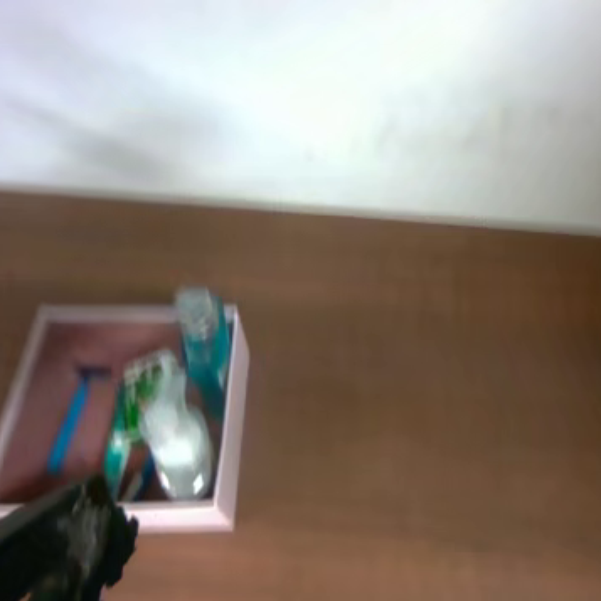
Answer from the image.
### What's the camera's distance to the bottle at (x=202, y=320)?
0.454 meters

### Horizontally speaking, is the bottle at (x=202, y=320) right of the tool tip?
No

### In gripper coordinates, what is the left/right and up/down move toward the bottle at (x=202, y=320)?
0.146 meters to the left, 0.132 meters down

